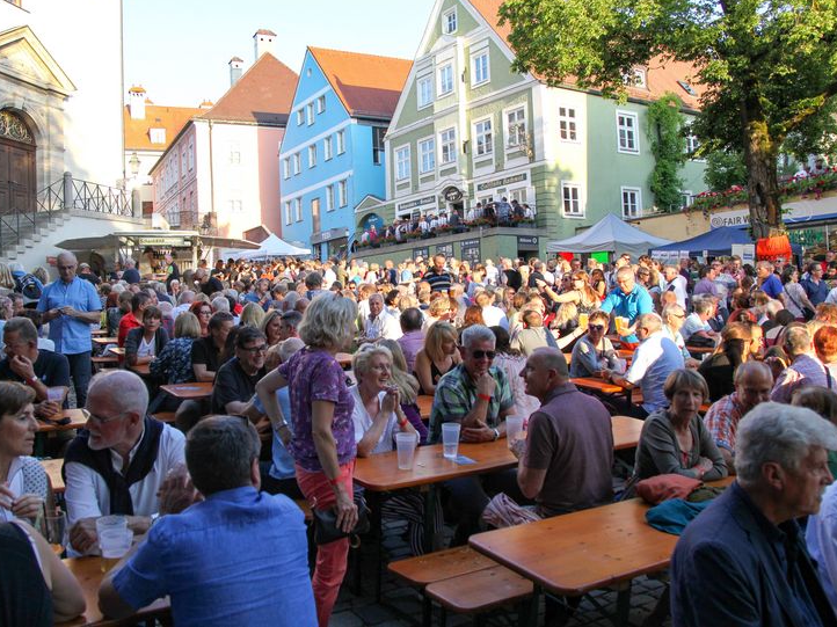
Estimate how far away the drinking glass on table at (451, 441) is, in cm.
457.8
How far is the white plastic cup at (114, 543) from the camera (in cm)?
289.8
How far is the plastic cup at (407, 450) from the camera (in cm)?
433.2
